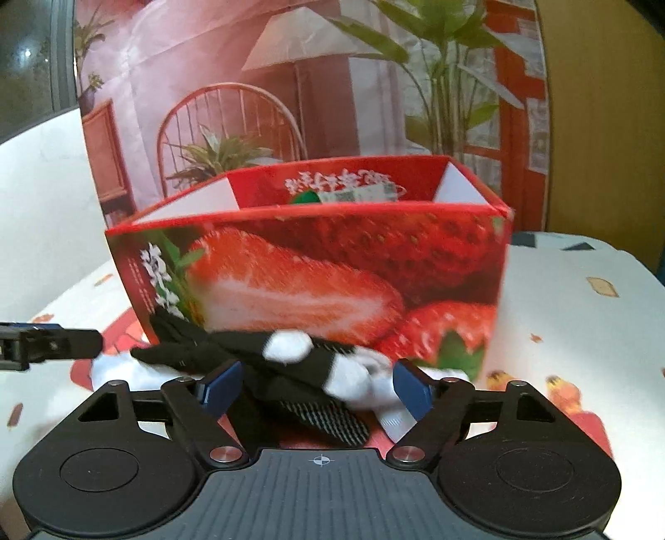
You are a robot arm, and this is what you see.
Prompt: Along the viewing direction, how far away is the surface at (x=567, y=191) in millimeters? A rough figure will do.
Response: around 438 mm

Prompt: What's the z-distance of the surface at (x=198, y=357) from the camera in millimeters? A rough figure will do.
Response: around 193 mm

Prompt: When you look at this photo, can you tell me which of the two, the surface at (x=274, y=390) or the surface at (x=94, y=116), is positioned farther away from the camera that took it?
Response: the surface at (x=94, y=116)

Prompt: The surface at (x=549, y=298) — depth in millimeters? A rough figure will do.
Response: around 262 mm

Prompt: The surface at (x=393, y=297) is less than 100 mm from camera, true?
Response: no

Prompt: camera to the surface at (x=308, y=25) distance pls
(Unit: millimeters) A rough figure will do.
Response: around 434 mm

